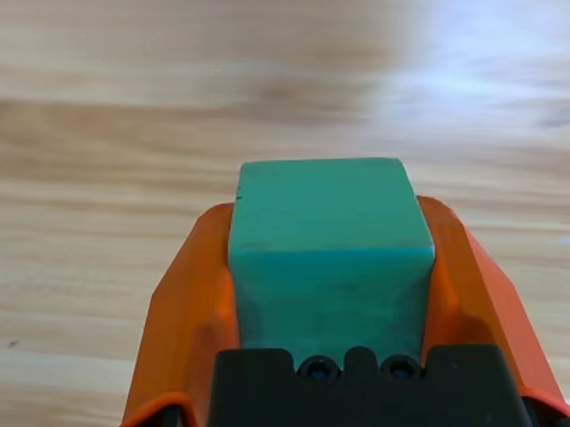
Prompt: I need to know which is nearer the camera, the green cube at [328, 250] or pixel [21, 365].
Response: the green cube at [328, 250]

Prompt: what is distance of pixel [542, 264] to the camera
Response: approximately 0.231 meters

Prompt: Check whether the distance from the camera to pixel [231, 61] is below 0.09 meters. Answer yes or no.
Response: no

